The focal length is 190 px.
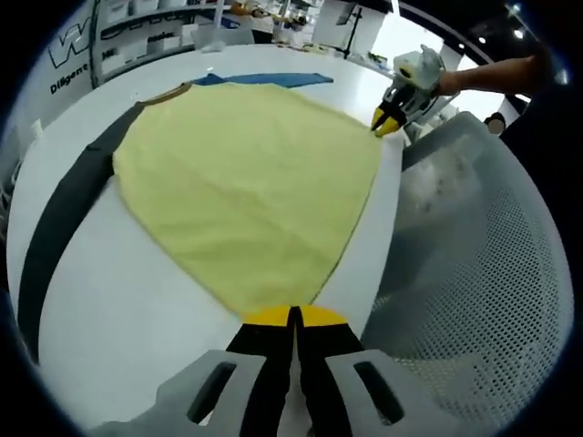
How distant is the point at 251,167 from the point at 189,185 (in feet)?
0.22

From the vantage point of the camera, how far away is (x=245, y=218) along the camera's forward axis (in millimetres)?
158

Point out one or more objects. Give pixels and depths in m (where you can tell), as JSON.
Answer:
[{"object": "garment", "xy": [246, 173], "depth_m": 0.188}, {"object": "blue strip", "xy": [264, 79], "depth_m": 0.389}, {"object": "dark strip", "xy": [55, 228]}, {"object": "white table", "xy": [118, 300]}]

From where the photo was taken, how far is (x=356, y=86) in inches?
22.00

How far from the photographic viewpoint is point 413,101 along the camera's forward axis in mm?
245

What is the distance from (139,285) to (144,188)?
101 millimetres

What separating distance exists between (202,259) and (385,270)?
6.36 inches

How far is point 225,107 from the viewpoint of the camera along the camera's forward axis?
26.1 centimetres

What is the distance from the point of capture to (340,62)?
1050 mm

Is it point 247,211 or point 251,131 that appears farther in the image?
point 251,131

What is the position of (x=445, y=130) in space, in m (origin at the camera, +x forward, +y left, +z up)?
(0.240, -0.270, 0.155)

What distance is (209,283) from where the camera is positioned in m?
0.12

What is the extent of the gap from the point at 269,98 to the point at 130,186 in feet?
0.91

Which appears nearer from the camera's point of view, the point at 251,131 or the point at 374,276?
the point at 374,276

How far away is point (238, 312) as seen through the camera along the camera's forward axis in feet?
0.38

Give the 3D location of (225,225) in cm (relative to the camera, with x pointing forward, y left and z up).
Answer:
(15.0, 5.6, -0.6)

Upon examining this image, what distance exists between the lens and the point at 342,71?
73.7 cm
